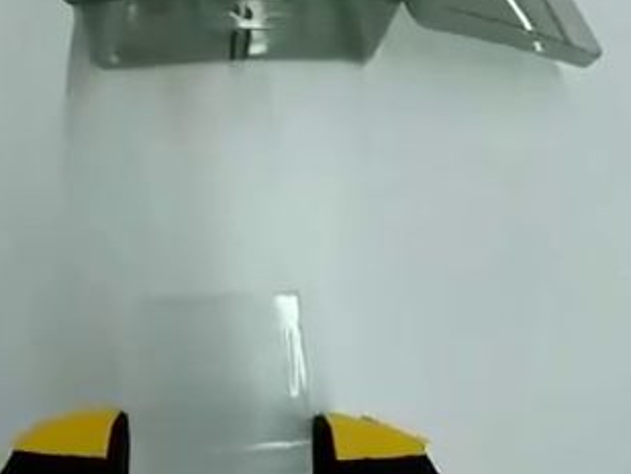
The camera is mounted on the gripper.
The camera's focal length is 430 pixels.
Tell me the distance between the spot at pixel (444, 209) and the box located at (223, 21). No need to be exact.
4 inches
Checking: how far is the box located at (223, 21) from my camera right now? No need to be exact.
5 inches
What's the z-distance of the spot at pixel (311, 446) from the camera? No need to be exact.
5 inches
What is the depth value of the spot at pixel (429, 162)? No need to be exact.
6 inches
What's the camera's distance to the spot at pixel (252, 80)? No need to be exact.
6 inches
